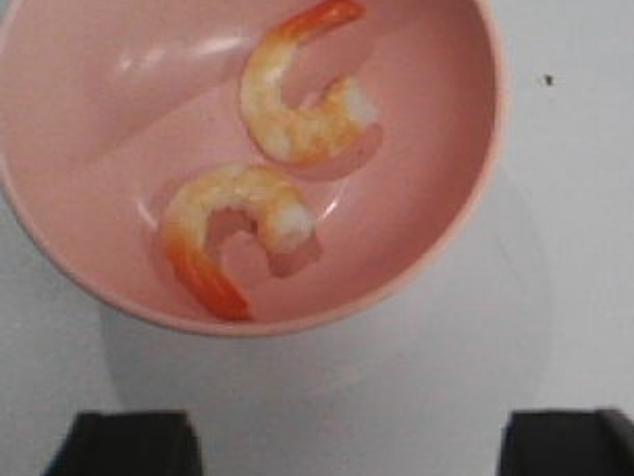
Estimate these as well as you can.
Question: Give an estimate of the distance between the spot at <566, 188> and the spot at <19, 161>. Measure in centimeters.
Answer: 16.4

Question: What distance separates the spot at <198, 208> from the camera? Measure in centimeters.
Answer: 30.2

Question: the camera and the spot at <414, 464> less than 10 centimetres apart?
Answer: no

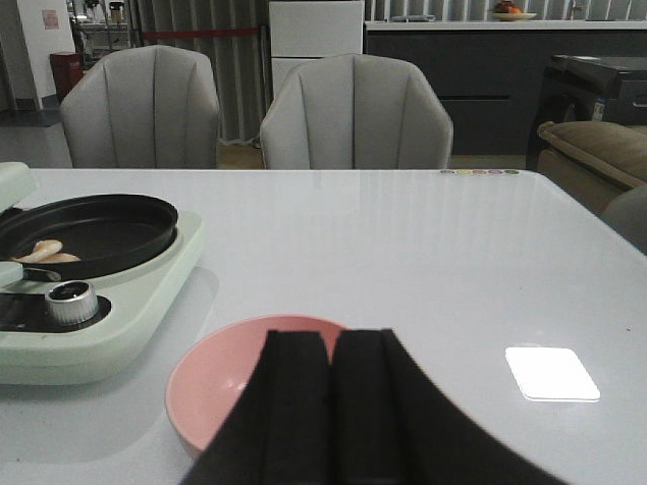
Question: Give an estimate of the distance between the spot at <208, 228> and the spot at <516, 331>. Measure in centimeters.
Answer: 40.2

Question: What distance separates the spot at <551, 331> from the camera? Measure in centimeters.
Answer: 45.6

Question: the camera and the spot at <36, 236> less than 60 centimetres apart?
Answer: yes

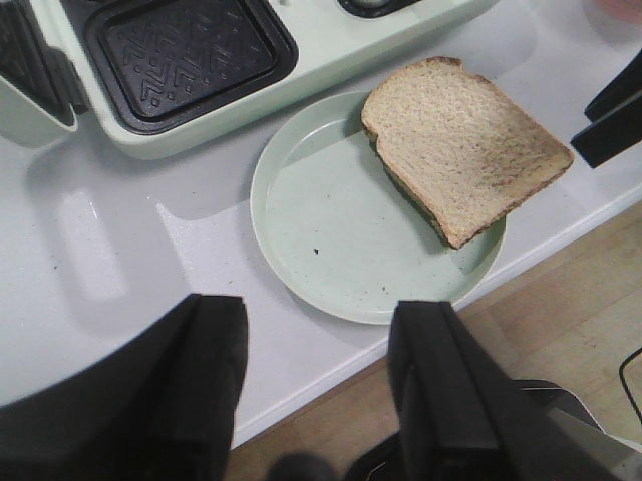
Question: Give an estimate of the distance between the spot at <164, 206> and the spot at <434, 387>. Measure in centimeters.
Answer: 32.6

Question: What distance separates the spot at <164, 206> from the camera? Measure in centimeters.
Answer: 37.5

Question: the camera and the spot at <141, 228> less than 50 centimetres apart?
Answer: yes

